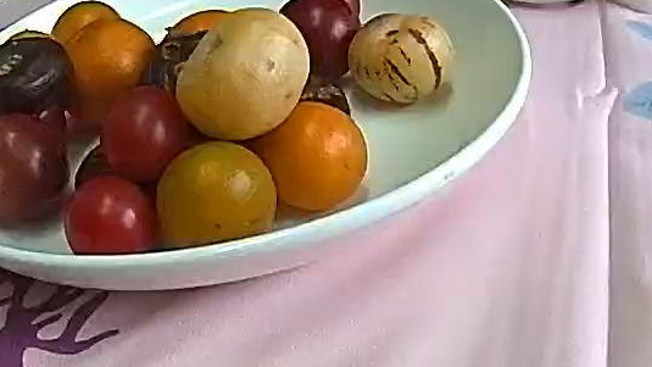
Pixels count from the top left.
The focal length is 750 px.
Query: Which direction, right or left, should a viewer glance to move from the yellow fruit at (246,71) over to the round yellow-tan fruit at (402,54) in this picture?
Result: Right
Query: Does nudging the yellow fruit at (246,71) toward the right edge of the picture mean closing in on the round yellow-tan fruit at (402,54) sideways?
Result: Yes
